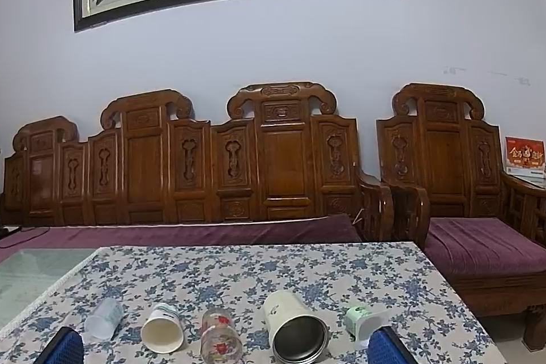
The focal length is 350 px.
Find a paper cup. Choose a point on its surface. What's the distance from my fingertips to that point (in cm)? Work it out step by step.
Where the fingertips would meet: pixel (229, 330), depth ~ 12.9 cm
Paper cup: pixel (163, 331), depth ~ 57.4 cm
Forward = object depth - fingertip depth = 57.4 - 12.9 = 44.5 cm
Right of the fingertips ~ -10.8 cm
Down from the fingertips ~ 13.0 cm
Total distance = sqrt(forward**2 + right**2 + down**2) = sqrt(44.5**2 + (-10.8)**2 + 13.0**2) = 47.6 cm
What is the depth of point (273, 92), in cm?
157.2
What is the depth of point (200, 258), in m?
0.966
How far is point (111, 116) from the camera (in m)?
1.763
